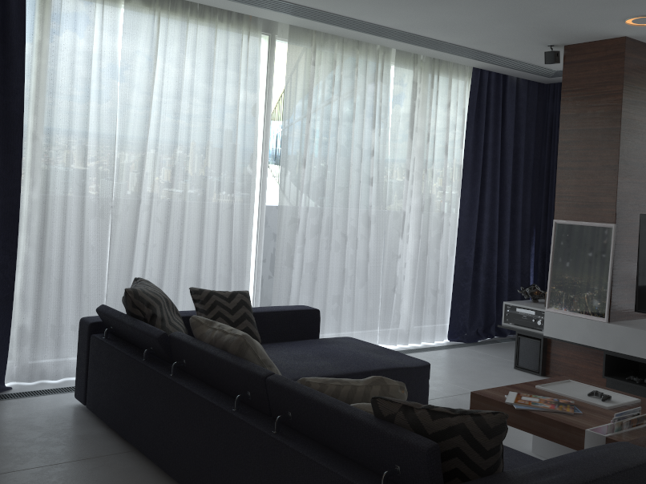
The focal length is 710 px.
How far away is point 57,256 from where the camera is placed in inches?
175

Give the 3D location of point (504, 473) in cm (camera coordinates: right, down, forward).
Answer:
(53, 67, 214)

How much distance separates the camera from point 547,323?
18.1ft

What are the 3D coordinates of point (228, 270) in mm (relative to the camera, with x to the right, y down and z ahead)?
(-689, 206, 5180)

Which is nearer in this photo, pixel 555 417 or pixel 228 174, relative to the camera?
pixel 555 417

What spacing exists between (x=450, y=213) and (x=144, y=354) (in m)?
3.87

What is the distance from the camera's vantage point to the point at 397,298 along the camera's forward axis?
20.5 feet

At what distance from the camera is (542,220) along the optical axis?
7222mm

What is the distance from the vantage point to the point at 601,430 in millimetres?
3227

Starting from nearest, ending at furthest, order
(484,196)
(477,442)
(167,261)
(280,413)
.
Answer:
(477,442) → (280,413) → (167,261) → (484,196)

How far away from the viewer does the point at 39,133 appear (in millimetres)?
4300

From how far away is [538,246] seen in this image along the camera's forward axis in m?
7.31

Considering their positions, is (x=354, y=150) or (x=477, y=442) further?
(x=354, y=150)

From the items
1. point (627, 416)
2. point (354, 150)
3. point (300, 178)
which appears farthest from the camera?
point (354, 150)

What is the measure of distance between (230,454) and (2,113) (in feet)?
8.52

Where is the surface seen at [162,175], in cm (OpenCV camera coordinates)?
(-111, -46, 484)

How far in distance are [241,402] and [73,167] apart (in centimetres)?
234

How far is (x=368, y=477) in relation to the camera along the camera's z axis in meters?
2.20

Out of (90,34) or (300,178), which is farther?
(300,178)

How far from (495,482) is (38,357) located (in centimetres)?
327

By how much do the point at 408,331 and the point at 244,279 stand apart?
5.70 feet

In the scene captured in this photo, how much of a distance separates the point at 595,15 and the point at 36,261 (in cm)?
388

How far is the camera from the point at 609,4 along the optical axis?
4284mm
